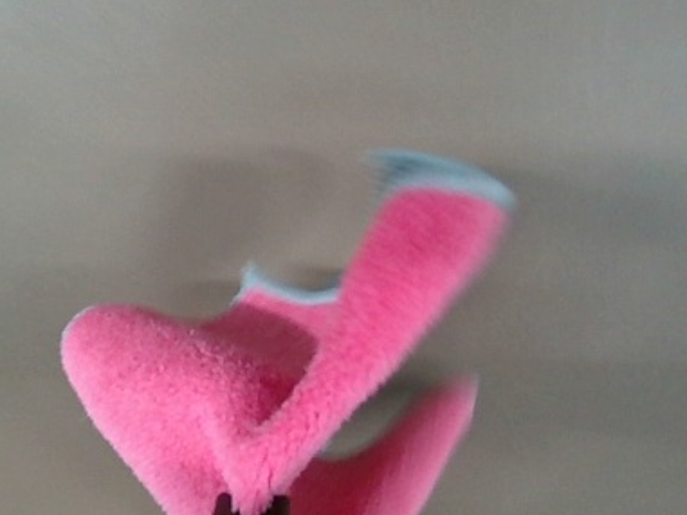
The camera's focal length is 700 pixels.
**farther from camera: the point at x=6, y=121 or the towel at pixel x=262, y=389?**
point at x=6, y=121

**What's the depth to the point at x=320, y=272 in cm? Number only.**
29.4

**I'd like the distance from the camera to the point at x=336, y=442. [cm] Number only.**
30.8

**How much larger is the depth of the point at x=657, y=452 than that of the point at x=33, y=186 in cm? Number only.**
4.5

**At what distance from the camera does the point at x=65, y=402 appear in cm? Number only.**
30.5

